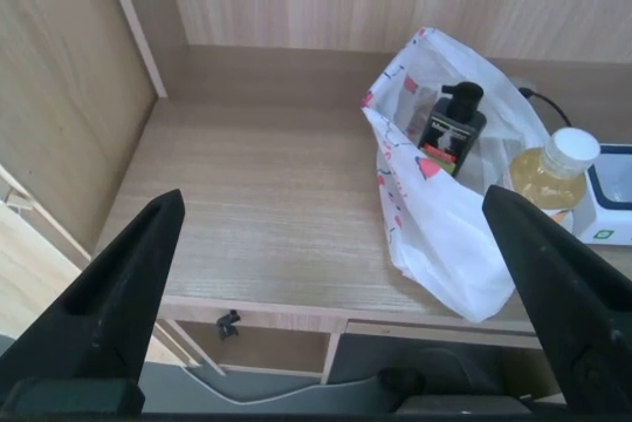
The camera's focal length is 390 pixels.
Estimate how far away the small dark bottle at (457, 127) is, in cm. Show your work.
Real size: about 6.0 cm
Endpoints: (430, 115), (478, 136)
Size in the image = sqrt((478 - 430)^2 + (136 - 115)^2) = 52 px
Distance from the camera = focal length * real size / size in the image = 390 * 6.0 / 52 = 45.0 cm
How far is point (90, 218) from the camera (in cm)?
50.1
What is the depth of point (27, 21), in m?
0.37
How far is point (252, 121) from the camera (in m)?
0.59
